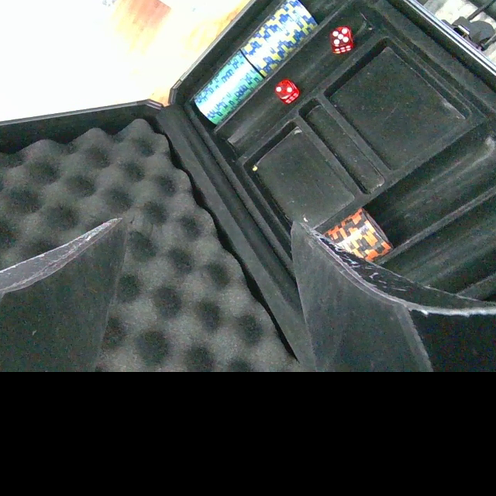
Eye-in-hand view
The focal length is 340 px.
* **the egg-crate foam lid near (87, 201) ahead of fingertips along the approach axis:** 9.4 centimetres
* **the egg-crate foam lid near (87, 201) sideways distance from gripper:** 11.3 centimetres to the left
